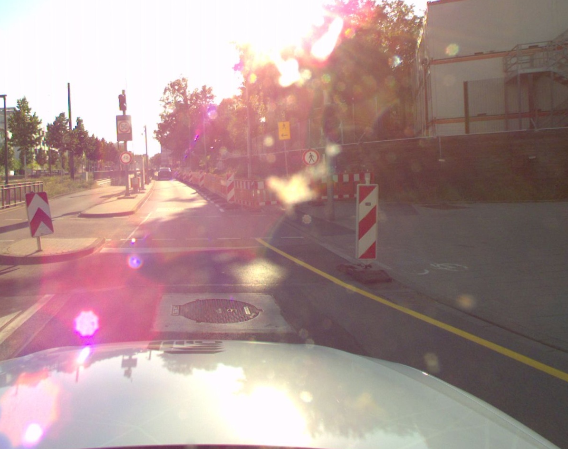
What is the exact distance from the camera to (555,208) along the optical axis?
44.2 ft

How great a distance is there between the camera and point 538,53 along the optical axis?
2257cm

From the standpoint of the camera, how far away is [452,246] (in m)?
9.02

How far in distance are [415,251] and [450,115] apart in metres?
16.9

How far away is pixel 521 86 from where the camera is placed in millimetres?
22898

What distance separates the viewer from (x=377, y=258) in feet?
24.3

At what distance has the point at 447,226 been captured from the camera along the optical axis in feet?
36.8

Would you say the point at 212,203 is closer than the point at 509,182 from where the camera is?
No

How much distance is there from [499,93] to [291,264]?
19.2m

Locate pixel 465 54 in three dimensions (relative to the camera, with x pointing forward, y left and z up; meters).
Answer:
(23.06, -8.05, 7.85)

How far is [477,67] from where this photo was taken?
23.1 metres

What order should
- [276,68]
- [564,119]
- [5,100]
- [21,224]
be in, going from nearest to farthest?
[21,224] → [5,100] → [564,119] → [276,68]

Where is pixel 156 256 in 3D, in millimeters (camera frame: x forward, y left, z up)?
(7892, 2264, -566)

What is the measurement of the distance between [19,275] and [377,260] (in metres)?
5.43

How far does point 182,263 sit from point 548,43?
21543 mm

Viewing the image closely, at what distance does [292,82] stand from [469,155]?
20.2 m

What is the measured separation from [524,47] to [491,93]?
7.47 ft

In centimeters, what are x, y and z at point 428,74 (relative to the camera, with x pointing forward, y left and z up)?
(2556, -718, 776)

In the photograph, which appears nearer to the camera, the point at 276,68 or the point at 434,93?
the point at 434,93

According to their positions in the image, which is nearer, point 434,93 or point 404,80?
point 434,93

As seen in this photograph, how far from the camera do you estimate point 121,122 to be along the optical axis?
20.3 meters

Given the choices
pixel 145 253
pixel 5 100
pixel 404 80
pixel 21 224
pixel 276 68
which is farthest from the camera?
pixel 404 80

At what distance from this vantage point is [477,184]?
15744 mm
